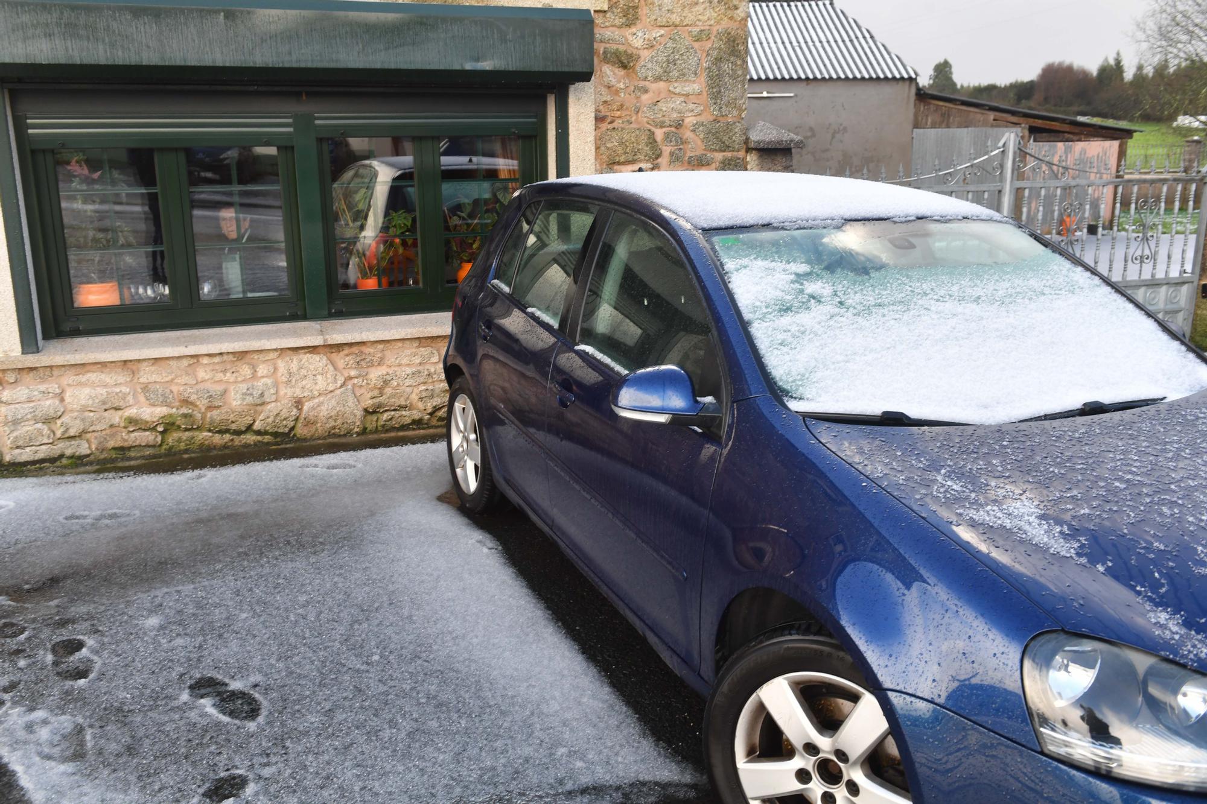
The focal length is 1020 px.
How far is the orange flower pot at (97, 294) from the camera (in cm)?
623.0
